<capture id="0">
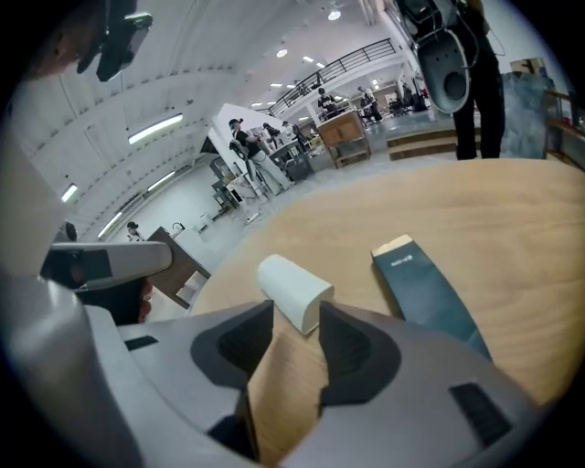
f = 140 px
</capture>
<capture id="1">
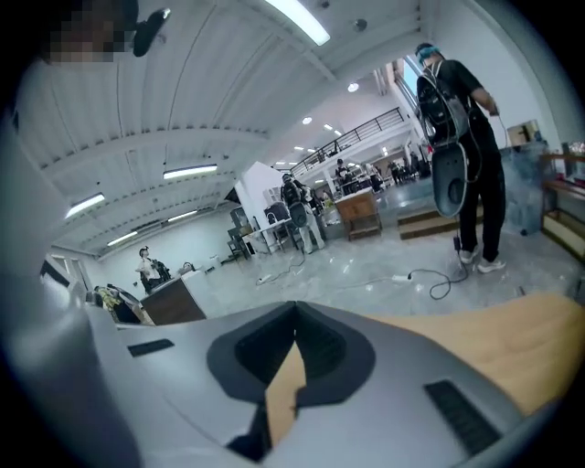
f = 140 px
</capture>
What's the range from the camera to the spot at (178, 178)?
2757 millimeters
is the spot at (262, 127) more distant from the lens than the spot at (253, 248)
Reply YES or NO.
NO
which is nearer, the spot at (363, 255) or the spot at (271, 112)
the spot at (363, 255)
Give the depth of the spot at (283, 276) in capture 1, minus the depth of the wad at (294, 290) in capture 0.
2009 millimeters
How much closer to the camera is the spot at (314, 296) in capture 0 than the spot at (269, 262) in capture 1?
3051 millimeters
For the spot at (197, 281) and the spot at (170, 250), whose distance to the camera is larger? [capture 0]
the spot at (197, 281)
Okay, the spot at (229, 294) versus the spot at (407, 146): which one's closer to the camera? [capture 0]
the spot at (229, 294)
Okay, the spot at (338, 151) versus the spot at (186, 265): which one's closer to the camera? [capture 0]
the spot at (186, 265)
